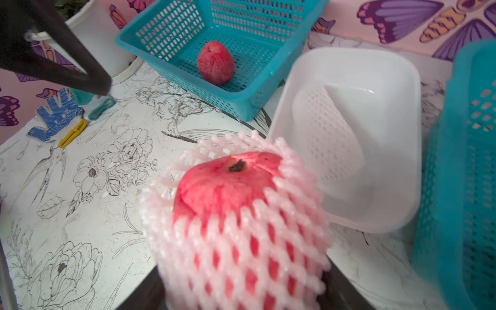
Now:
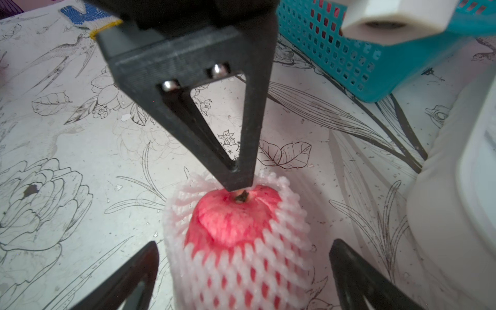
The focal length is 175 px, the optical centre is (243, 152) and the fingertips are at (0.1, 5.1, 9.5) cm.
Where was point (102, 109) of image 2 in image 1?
[88, 196]
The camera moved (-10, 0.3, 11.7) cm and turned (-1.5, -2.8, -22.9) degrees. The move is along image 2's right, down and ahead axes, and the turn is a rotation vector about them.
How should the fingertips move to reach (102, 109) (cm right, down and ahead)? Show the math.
Same point in image 1: (88, 196)
Lens distortion: small, but non-square pixels can throw off triangulation
Depth by eye ≈ 22.7 cm
Right of the camera ≈ -18.4 cm
Down from the camera ≈ -5.2 cm
From the fingertips = (right, down, depth) − fingertips = (-18.4, -5.2, 22.7) − (0.1, 5.1, 9.5) = (-18.5, -10.3, 13.2) cm
Is that point where the fingertips would close? no
